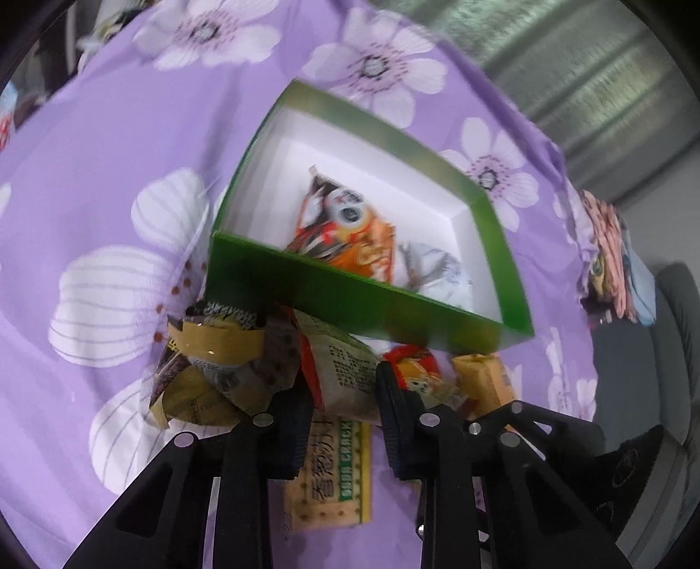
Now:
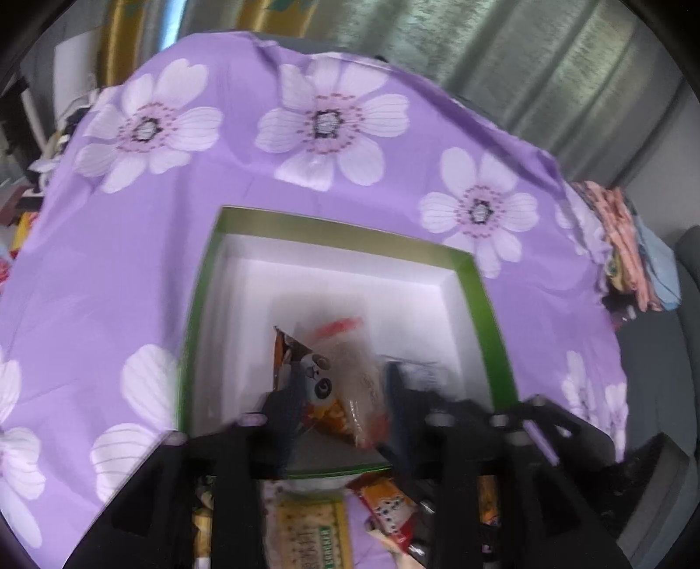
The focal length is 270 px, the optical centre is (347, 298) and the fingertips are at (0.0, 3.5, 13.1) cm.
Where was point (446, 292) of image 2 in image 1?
[458, 226]
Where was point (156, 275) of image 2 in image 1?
[205, 123]
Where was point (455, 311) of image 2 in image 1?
[466, 246]
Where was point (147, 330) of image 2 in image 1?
[187, 158]
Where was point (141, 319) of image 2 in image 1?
[180, 151]
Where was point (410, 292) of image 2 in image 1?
[427, 214]
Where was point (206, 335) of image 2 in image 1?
[246, 177]
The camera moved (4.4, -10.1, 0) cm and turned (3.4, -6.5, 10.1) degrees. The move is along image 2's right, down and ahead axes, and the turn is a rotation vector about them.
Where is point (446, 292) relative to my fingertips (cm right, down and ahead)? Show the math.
Same point in image 1: (458, 226)
Lens distortion: too large to triangulate
Depth ~ 32.1 cm
Right of the camera ~ 12.4 cm
Down from the camera ~ -0.9 cm
Offset = (right, down, depth) - fingertips = (12.4, -0.9, 32.1) - (0.0, 3.5, 13.1) = (12.4, -4.4, 19.0) cm
Between the fingers? no
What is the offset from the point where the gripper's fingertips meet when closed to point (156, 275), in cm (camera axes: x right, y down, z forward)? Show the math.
Same point in image 1: (205, 123)
Lens distortion: too large to triangulate
Depth ~ 20.6 cm
Right of the camera ~ -17.9 cm
Down from the camera ~ -2.2 cm
Offset = (right, down, depth) - fingertips = (-17.9, -2.2, 20.6) - (0.0, 3.5, 13.1) = (-17.9, -5.7, 7.5) cm
Between the fingers? no
